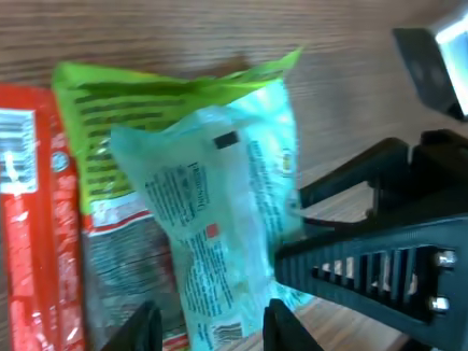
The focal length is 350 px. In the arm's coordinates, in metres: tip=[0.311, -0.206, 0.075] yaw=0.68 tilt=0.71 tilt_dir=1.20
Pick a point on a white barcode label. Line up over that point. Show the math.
White barcode label: pixel (10, 122)
Going straight down, the gripper lands at: (109, 250)
Gap right in the picture ≈ -0.036 m
Gap up in the picture ≈ 0.056 m
Picture right, in the arm's axes = (cos(yaw), sin(yaw)) = (cos(0.68), sin(0.68)) = (0.778, 0.629)
Picture up, in the arm's axes = (-sin(yaw), cos(yaw)) = (-0.629, 0.778)
Move = gap right * picture right + gap up * picture up = -0.036 * (0.778, 0.629) + 0.056 * (-0.629, 0.778) = (-0.063, 0.021) m
Goal = tip + move = (0.311, -0.206) + (-0.063, 0.021) = (0.248, -0.185) m
Length of the move = sqrt((-0.063)^2 + 0.021^2) = 0.066 m
Lined up before the move (within 0.02 m)? 0.066 >= 0.02, so no
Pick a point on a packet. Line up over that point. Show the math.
Packet: pixel (38, 181)
Going straight down, the gripper lands at: (109, 250)
Gap right in the picture ≈ -0.028 m
Gap up in the picture ≈ 0.033 m
Picture right, in the arm's axes = (cos(yaw), sin(yaw)) = (cos(0.68), sin(0.68)) = (0.778, 0.629)
Picture up, in the arm's axes = (-sin(yaw), cos(yaw)) = (-0.629, 0.778)
Move = gap right * picture right + gap up * picture up = -0.028 * (0.778, 0.629) + 0.033 * (-0.629, 0.778) = (-0.043, 0.008) m
Goal = tip + move = (0.311, -0.206) + (-0.043, 0.008) = (0.268, -0.198) m
Length of the move = sqrt((-0.043)^2 + 0.008^2) = 0.044 m
Lined up before the move (within 0.02 m)? 0.044 >= 0.02, so no
